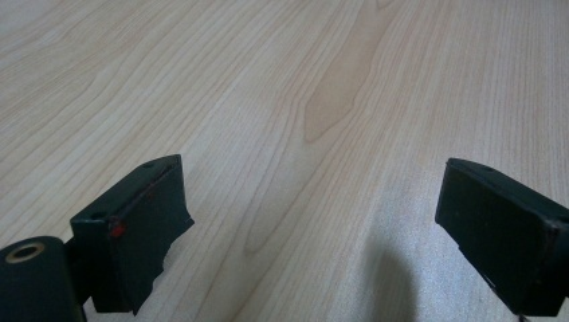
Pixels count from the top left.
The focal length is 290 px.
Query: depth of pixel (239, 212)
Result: In this image, the depth of pixel (239, 212) is roughly 121 millimetres.
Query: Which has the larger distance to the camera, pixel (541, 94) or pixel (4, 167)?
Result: In this photo, of pixel (541, 94) and pixel (4, 167), the more distant one is pixel (541, 94).
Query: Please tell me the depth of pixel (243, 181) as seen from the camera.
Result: In this image, the depth of pixel (243, 181) is roughly 130 millimetres.
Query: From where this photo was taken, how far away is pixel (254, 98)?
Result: The distance between the lens and pixel (254, 98) is 157 millimetres.
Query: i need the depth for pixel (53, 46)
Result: From the viewpoint of this photo, pixel (53, 46) is 185 millimetres away.
